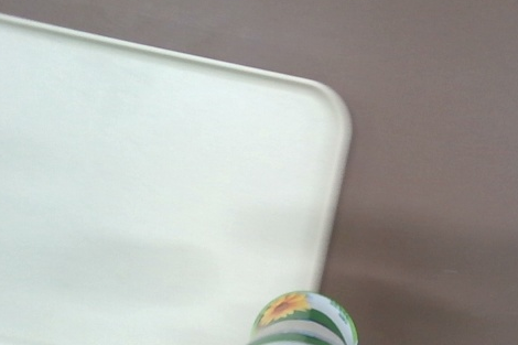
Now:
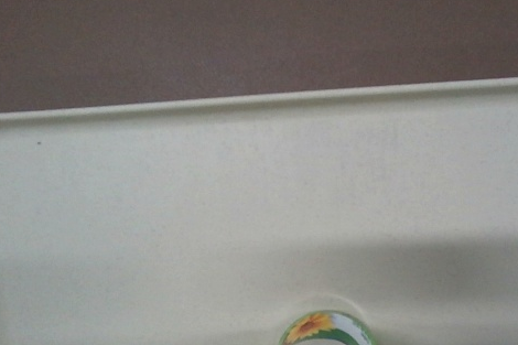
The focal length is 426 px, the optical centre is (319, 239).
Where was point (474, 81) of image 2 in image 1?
[207, 55]
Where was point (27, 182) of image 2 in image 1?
out of view
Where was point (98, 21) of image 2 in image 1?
out of view
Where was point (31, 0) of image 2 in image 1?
out of view
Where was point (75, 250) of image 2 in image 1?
out of view
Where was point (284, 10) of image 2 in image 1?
out of view
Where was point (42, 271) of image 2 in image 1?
out of view
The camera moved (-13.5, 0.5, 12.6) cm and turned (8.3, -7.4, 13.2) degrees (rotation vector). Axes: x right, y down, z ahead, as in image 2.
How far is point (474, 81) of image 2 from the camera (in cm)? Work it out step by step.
In image 1: (207, 55)
Lens distortion: small
With the camera's turn undone = (207, 55) rotated by (-8.3, 7.4, -13.2) degrees = (238, 150)
Shift in x = 238 - 474 = -236 px
Pixels from centre = 238 - 319 = -81 px
Depth = (focal length * move right - pixels from centre * move ahead) / shift = (426 * (-13.5) - (-81) * 12.6) / (-236) = (-5751 - (-1020.6)) / (-236) = -4730.4 / (-236) = 20.0 cm
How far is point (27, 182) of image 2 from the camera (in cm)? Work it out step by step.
In image 1: out of view, so can't triangulate
Depth by eye: about 21.8 cm
